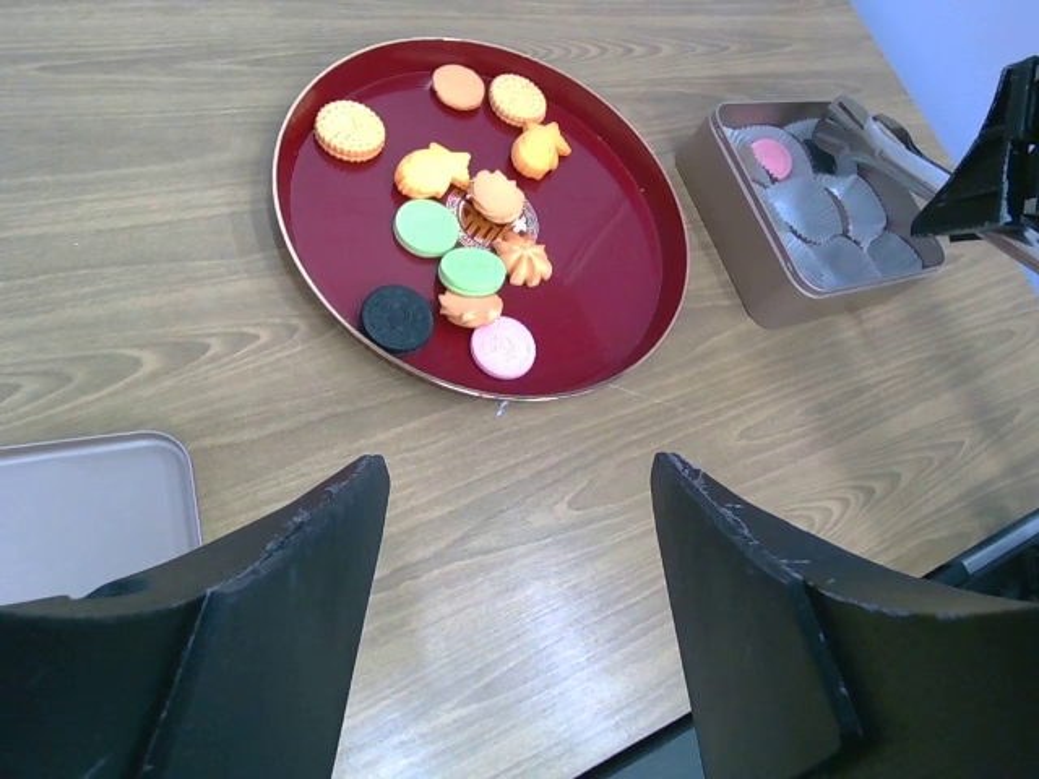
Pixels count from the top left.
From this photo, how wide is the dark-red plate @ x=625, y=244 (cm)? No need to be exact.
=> 29 centimeters
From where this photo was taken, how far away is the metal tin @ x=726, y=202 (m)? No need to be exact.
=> 0.51 meters
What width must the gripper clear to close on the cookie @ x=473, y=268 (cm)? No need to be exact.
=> 5 centimeters
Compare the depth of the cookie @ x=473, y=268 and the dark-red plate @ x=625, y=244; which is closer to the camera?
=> the cookie
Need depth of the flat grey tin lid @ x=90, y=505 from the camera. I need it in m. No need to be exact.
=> 0.31 meters
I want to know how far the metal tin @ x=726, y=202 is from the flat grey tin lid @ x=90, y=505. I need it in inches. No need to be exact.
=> 19 inches
